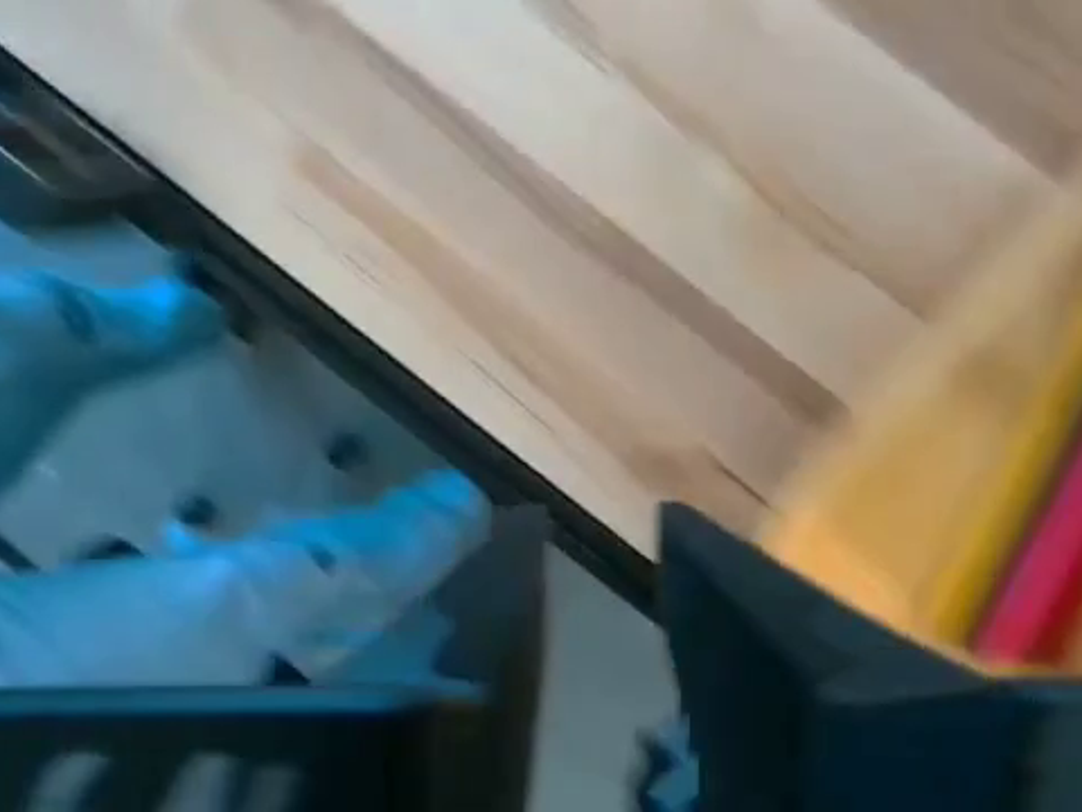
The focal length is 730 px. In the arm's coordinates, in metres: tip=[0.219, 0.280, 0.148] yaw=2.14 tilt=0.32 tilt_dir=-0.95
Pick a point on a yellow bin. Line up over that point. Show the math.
Yellow bin: at (936, 488)
Spot straight below the gripper: (720, 298)
Error right in the picture ≈ 0.079 m
Error up in the picture ≈ -0.060 m
Picture right, in the arm's axes = (cos(yaw), sin(yaw)) = (cos(2.14), sin(2.14)) = (-0.539, 0.842)
Picture up, in the arm's axes = (-sin(yaw), cos(yaw)) = (-0.842, -0.539)
Move = error right * picture right + error up * picture up = 0.079 * (-0.539, 0.842) + (-0.060) * (-0.842, -0.539) = (0.008, 0.099) m
New position = tip + move = (0.219, 0.280) + (0.008, 0.099) = (0.227, 0.379) m
Length of the move = sqrt(0.008^2 + 0.099^2) = 0.099 m
Already lined up (within 0.02 m)? 0.099 >= 0.02, so no
